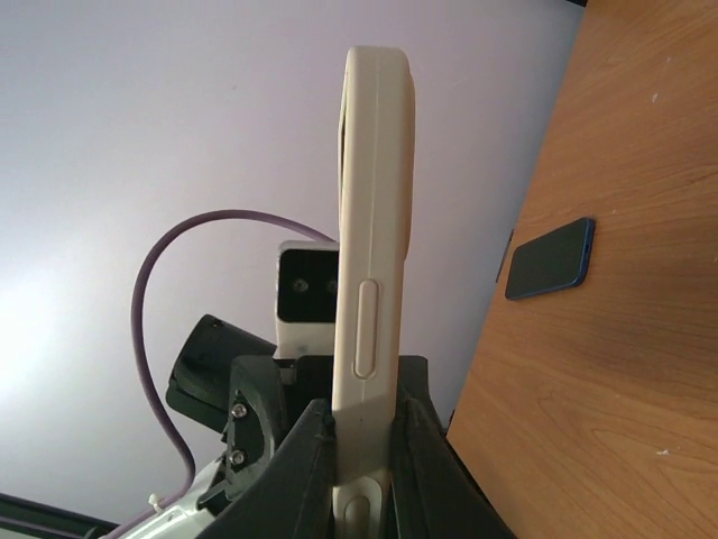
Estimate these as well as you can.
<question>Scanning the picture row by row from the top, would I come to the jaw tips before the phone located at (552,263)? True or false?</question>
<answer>false</answer>
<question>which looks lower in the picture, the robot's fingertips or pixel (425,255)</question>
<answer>the robot's fingertips</answer>
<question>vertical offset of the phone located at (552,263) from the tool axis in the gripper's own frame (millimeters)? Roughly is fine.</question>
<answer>down by 135mm</answer>
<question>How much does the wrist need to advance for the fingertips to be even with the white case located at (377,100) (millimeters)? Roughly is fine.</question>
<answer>13mm</answer>
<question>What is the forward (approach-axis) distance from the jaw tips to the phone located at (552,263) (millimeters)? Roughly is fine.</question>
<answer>340mm</answer>
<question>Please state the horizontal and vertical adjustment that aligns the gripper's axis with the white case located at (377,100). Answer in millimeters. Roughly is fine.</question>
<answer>right by 2mm; up by 63mm</answer>
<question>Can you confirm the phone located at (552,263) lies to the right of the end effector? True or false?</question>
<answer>true</answer>
